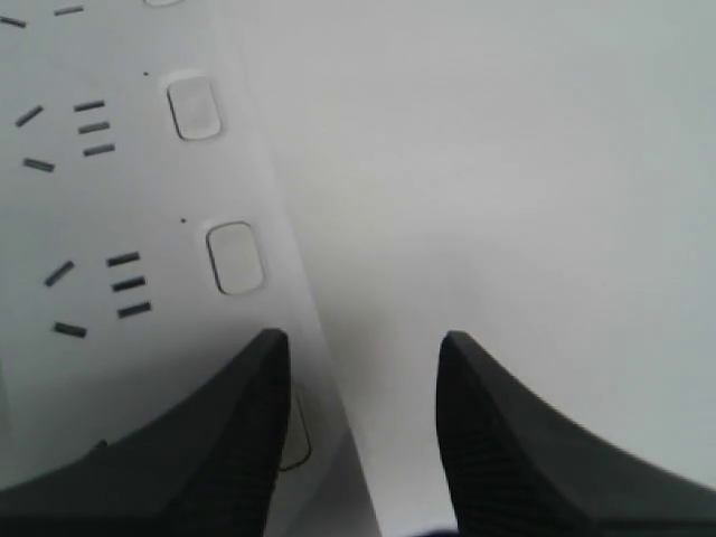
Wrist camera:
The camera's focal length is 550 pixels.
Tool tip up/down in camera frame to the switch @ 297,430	down
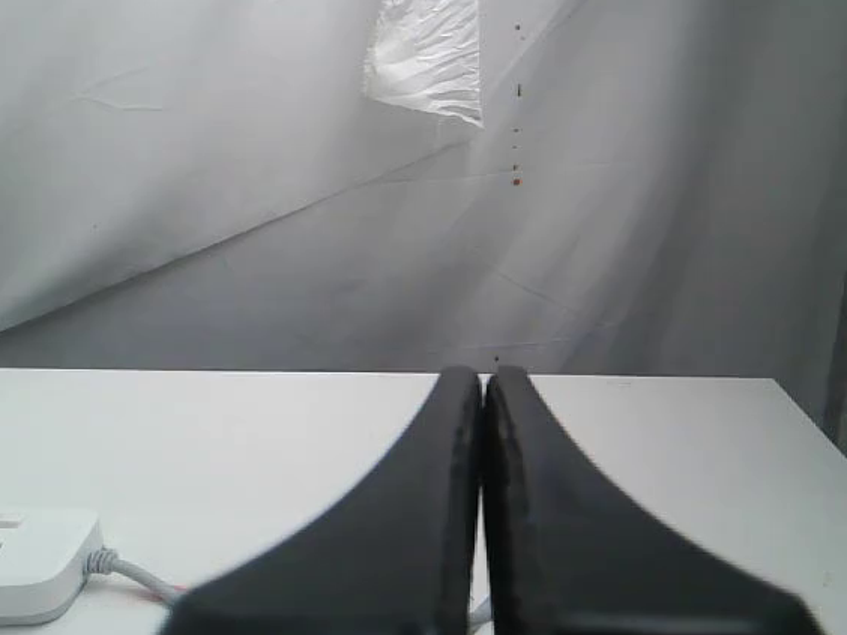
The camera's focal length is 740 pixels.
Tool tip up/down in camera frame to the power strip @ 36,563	down
